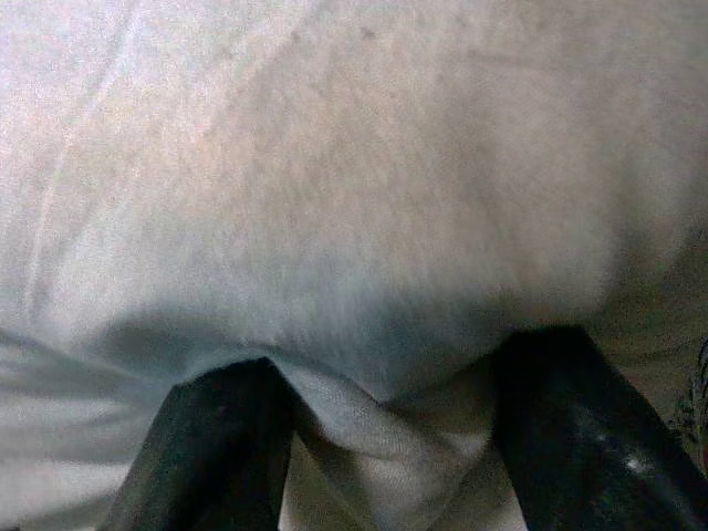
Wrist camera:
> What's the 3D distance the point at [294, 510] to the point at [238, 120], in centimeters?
7.0 cm.
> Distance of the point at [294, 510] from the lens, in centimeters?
8.4 cm.
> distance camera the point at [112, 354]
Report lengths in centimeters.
6.3 cm.
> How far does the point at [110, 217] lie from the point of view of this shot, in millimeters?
57 mm.
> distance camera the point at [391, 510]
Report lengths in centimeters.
7.7 cm.
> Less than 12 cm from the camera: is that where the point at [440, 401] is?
Yes.
